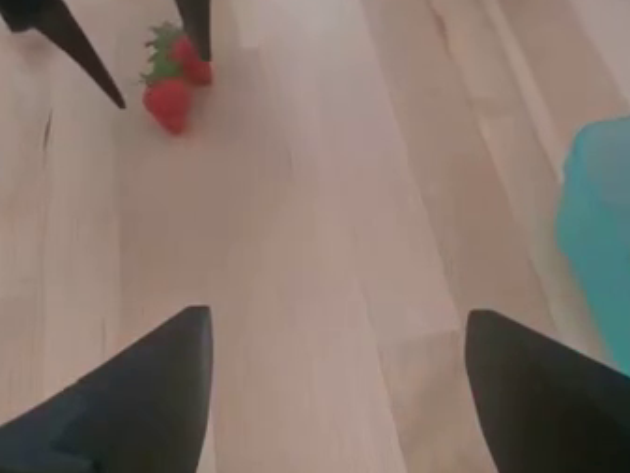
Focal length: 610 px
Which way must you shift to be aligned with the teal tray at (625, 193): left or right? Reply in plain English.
With the gripper as reference, the teal tray at (625, 193) sits to the right.
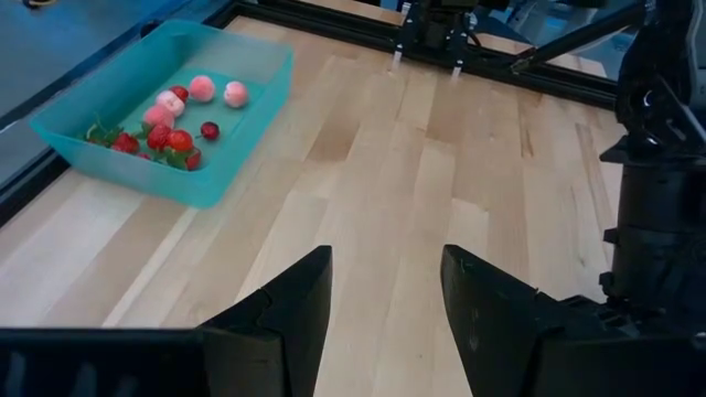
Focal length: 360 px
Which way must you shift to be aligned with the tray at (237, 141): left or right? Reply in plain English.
With the gripper as reference, the tray at (237, 141) sits to the left.
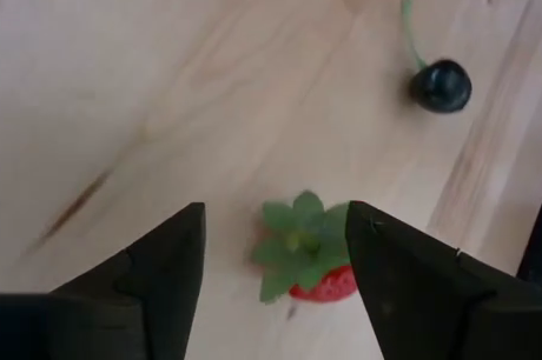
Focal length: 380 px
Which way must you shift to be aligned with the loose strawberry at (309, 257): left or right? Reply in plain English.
With the gripper as reference, the loose strawberry at (309, 257) sits to the right.
